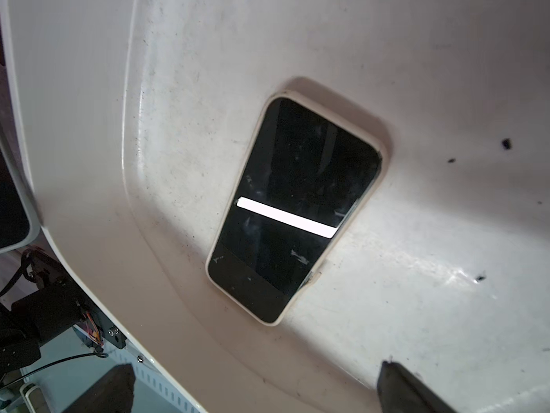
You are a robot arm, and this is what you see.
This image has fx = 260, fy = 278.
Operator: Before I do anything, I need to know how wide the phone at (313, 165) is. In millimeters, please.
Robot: 75 mm
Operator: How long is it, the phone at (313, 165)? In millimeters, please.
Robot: 152 mm
